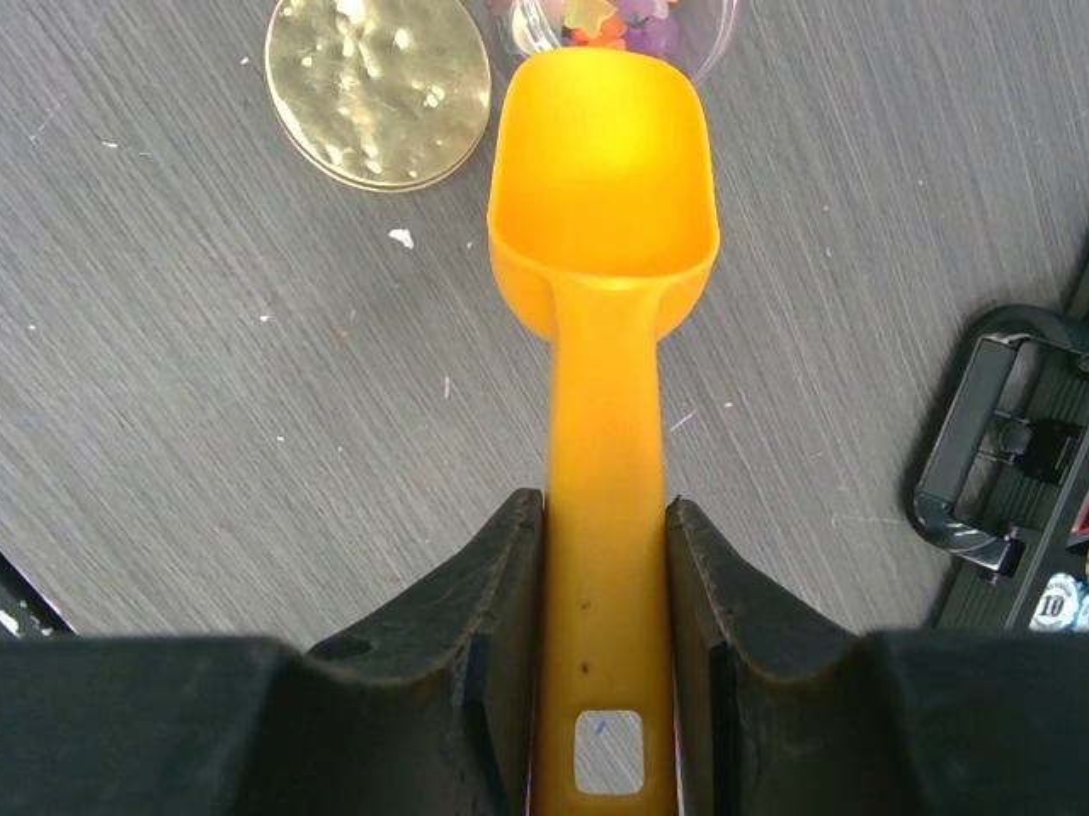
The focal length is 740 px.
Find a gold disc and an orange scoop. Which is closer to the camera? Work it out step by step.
Gold disc: pixel (376, 63), depth ~ 27.6 cm
Orange scoop: pixel (601, 191), depth ~ 19.2 cm
Comparison: 19.2 < 27.6
Closer to the camera: orange scoop
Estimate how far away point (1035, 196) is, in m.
0.403
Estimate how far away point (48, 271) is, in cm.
26.5
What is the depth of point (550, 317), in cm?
16.9
